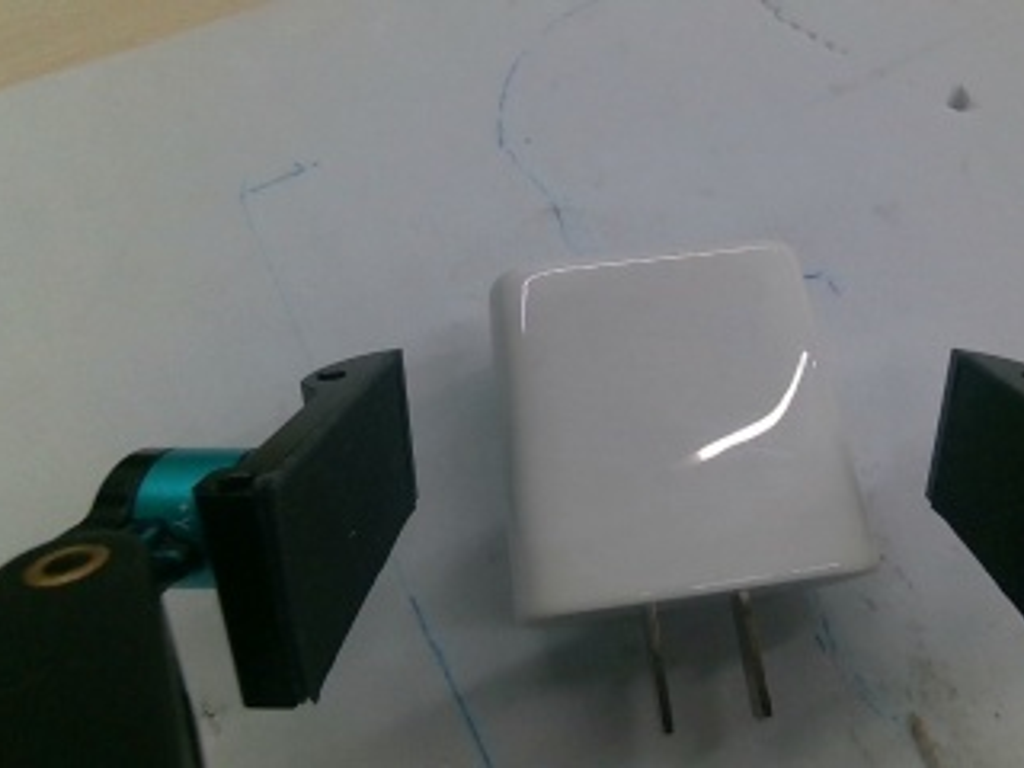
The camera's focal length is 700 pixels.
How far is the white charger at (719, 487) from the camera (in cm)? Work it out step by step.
Actual span ≈ 4.5 cm
Edge pixels: (512, 509), (853, 473)
Apparent span = √((853 - 512)² + (509 - 473)²) = 343 px
Distance from the camera = focal length × actual span / apparent span = 700 × 4.5 / 343 = 9.2 cm
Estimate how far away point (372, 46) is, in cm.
15.2
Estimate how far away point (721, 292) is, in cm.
10.2
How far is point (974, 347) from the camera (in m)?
0.13
